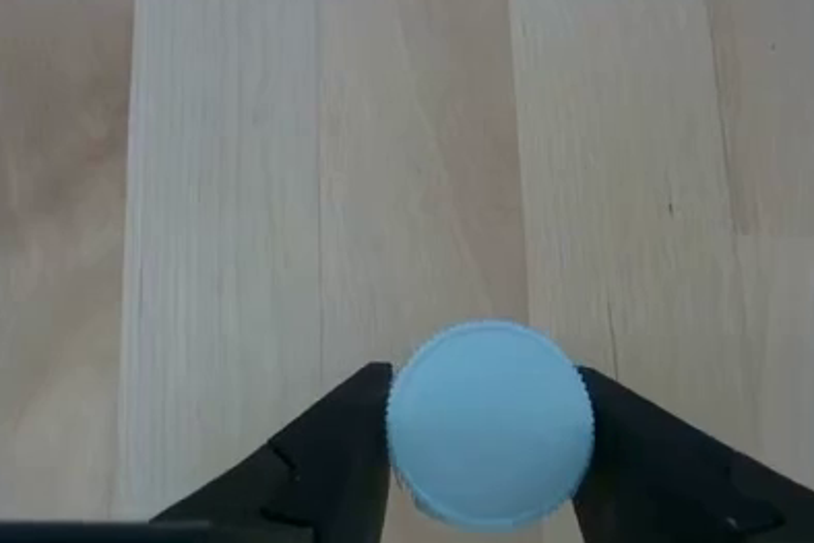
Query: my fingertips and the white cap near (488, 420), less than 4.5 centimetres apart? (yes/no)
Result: Yes
